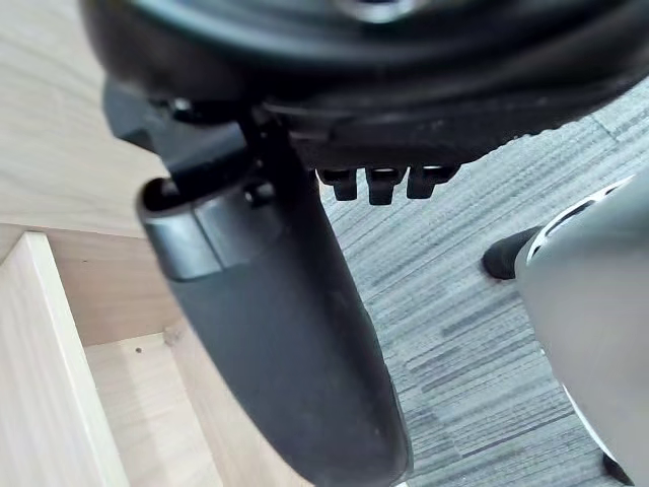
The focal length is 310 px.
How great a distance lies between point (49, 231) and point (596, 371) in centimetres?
44.3

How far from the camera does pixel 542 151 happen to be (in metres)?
0.526

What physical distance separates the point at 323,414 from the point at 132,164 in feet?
1.092

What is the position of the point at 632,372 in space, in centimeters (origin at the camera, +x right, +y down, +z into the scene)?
(13.4, 5.6, 13.4)

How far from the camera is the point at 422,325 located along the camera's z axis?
59.0cm

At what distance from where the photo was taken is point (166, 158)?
0.050 meters

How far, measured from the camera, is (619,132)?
1.595 feet

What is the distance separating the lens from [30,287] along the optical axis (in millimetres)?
280

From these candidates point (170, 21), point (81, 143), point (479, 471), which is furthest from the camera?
point (479, 471)

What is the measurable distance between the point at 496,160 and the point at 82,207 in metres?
0.609

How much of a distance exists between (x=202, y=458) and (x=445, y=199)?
734 mm

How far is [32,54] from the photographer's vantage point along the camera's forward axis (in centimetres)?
19.7

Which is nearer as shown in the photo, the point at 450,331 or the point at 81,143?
the point at 81,143

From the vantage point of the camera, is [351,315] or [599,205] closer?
[351,315]

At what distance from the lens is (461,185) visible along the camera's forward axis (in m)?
0.574

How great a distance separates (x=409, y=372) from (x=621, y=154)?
511 mm

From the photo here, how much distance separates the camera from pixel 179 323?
71.7cm

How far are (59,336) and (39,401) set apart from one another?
6.0 cm

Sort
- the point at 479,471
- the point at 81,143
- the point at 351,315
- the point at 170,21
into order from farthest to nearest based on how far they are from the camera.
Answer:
the point at 479,471 > the point at 81,143 > the point at 351,315 > the point at 170,21

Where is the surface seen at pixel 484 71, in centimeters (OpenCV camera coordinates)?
(2.1, -2.4, 4.2)

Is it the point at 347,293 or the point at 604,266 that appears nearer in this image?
the point at 347,293

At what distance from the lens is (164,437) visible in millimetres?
613

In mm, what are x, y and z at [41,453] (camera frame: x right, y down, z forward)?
(-258, 182, 263)
